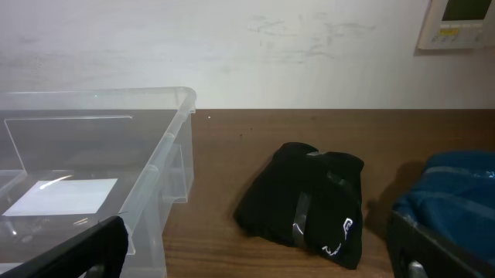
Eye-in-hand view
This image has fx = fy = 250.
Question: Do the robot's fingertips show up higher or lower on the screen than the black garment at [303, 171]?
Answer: Lower.

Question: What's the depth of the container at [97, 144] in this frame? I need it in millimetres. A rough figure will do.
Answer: 388 mm.

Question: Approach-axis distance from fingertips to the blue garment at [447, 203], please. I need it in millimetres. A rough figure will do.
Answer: 141 mm.

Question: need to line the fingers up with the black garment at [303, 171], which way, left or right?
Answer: Right.

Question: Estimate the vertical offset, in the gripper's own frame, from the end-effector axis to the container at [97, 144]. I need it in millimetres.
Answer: 98 mm down.

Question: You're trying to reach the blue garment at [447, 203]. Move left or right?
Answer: Right.

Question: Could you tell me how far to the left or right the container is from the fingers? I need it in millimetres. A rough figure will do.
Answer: 232 mm to the left.

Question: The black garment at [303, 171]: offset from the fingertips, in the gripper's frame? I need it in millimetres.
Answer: 72 mm to the right, then 99 mm down, then 201 mm forward.

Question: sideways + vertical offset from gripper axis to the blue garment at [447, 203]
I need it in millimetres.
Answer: 213 mm to the right, then 101 mm down.

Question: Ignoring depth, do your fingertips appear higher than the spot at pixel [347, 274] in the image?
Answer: Yes.

